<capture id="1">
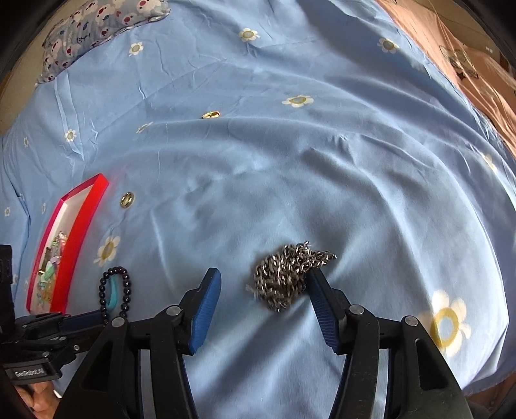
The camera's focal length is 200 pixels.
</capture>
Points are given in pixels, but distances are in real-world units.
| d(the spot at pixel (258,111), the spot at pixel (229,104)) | 3.0 inches |
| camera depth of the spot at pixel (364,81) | 10.8 inches |
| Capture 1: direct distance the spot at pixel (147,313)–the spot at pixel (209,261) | 2.6 inches |
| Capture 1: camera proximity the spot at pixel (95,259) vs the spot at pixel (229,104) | The spot at pixel (95,259) |
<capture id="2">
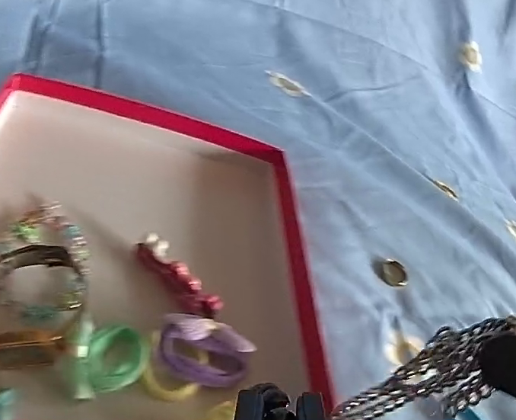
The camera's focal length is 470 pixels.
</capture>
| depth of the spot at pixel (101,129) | 12.6 inches |
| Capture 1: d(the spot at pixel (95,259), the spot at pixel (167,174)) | 5.7 inches |
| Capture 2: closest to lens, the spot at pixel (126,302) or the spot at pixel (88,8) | The spot at pixel (126,302) |
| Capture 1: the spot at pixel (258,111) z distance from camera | 10.0 inches |
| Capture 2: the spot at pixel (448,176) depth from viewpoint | 20.9 inches |
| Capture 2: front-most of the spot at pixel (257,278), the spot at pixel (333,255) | The spot at pixel (257,278) |
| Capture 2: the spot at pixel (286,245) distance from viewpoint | 12.0 inches |
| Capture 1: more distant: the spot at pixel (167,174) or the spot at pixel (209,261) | The spot at pixel (167,174) |
